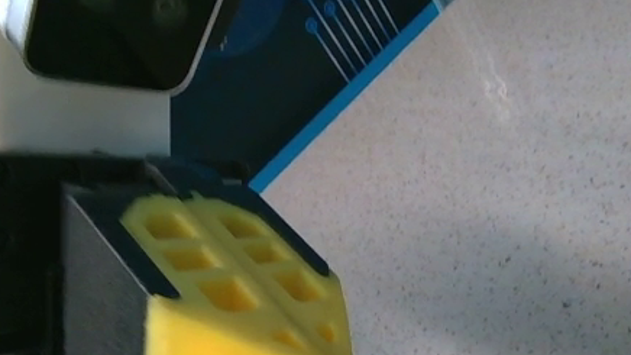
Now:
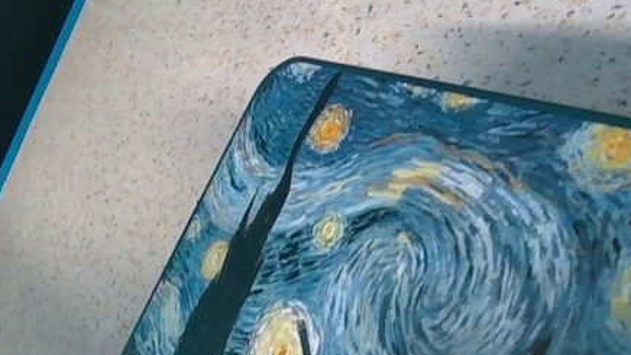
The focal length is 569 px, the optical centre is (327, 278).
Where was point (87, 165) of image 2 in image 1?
[367, 192]
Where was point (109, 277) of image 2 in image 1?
[393, 264]
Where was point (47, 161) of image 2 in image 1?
[316, 185]
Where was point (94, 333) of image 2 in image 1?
[375, 298]
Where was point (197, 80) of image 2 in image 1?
[494, 154]
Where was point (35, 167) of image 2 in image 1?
[301, 187]
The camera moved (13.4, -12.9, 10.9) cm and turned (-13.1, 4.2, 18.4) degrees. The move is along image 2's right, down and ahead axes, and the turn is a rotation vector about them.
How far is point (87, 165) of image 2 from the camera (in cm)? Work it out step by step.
Match in image 1: (367, 192)
Lens distortion: small
Without the rotation = (367, 192) rotated by (13.1, -4.2, -18.4) degrees = (274, 52)
Parallax in x = 274 - 87 = 187 px
Pixels from centre = 274 - 327 = -53 px
Depth = (focal length × move right - pixels from centre × move ahead) / parallax = (569 × 13.4 - (-53) × 10.9) / 187 = (7624.6 - (-577.7)) / 187 = 8202.3 / 187 = 43.9 cm
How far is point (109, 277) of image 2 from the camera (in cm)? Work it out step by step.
Match in image 1: (393, 264)
Lens distortion: small
Without the rotation = (393, 264) rotated by (13.1, -4.2, -18.4) degrees = (324, 119)
Parallax in x = 324 - 109 = 215 px
Pixels from centre = 324 - 327 = -3 px
Depth = (focal length × move right - pixels from centre × move ahead) / parallax = (569 × 13.4 - (-3) × 10.9) / 215 = (7624.6 - (-32.7)) / 215 = 7657.3 / 215 = 35.6 cm
